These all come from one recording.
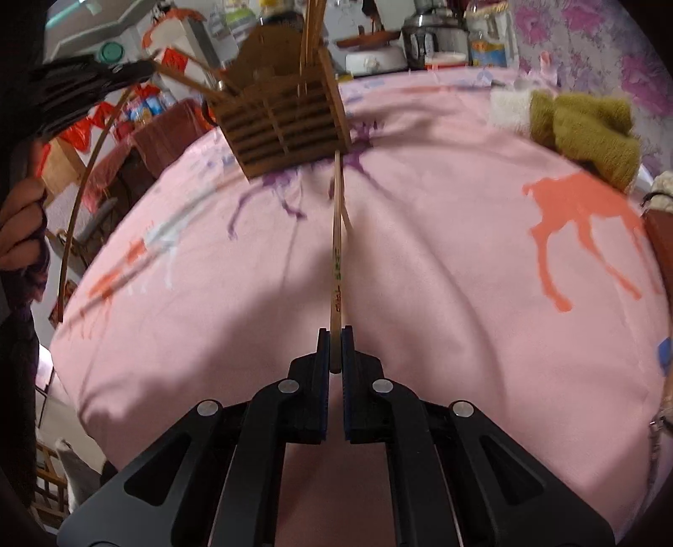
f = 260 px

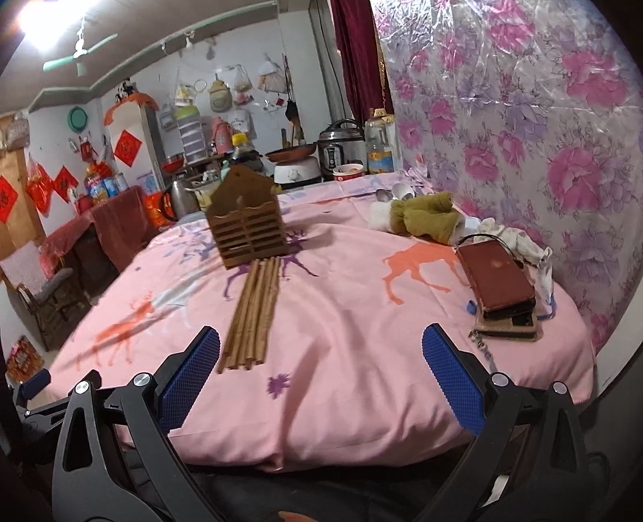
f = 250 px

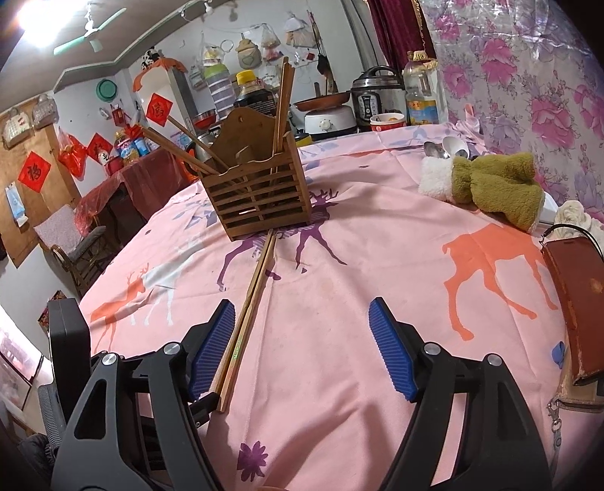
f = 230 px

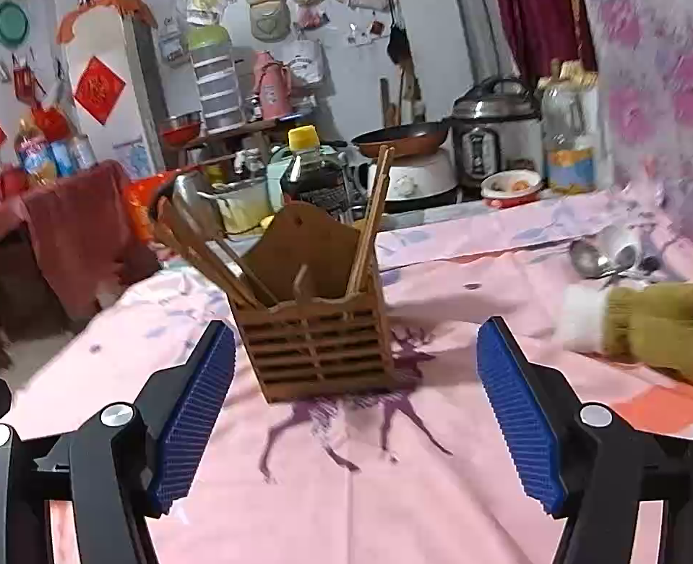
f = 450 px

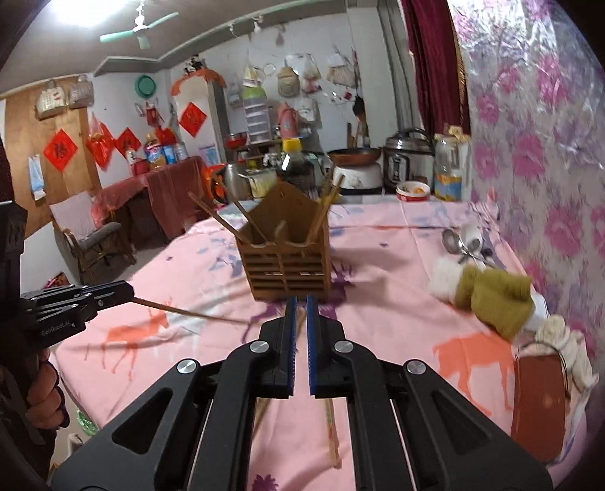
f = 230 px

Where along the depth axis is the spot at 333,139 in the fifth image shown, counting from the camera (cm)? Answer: Roughly 236.1 cm
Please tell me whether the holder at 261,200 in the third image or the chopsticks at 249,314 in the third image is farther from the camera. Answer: The holder
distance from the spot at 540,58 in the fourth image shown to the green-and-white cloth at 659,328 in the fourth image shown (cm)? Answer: Roughly 92.9 cm
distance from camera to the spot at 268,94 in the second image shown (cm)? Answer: Roughly 215.4 cm
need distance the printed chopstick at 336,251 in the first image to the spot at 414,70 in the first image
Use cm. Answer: Roughly 89.0 cm
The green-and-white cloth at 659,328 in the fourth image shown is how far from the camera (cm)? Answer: Roughly 32.2 cm
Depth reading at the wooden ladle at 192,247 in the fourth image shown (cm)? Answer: Roughly 39.5 cm
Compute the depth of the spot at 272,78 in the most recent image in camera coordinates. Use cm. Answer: Roughly 212.7 cm
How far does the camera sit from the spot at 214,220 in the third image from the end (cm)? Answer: Roughly 46.0 cm
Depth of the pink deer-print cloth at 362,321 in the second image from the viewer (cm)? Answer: Roughly 30.3 cm
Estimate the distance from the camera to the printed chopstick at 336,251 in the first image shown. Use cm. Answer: Roughly 16.3 cm
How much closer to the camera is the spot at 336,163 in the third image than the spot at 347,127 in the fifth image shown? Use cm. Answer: 173.8 cm
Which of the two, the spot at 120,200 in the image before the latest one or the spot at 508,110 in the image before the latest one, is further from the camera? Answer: The spot at 120,200 in the image before the latest one
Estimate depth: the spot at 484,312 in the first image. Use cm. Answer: Roughly 12.1 cm
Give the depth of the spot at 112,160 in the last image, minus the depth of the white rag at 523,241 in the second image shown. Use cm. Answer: 155.8 cm
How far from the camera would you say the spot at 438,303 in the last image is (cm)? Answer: Roughly 31.1 cm
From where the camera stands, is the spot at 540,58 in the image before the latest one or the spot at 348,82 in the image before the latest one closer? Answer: The spot at 540,58 in the image before the latest one
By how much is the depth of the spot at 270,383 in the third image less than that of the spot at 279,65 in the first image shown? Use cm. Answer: 7.9 cm
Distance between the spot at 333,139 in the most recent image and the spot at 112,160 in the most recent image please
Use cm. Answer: Roughly 255.8 cm
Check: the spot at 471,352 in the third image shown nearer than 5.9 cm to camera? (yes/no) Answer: No
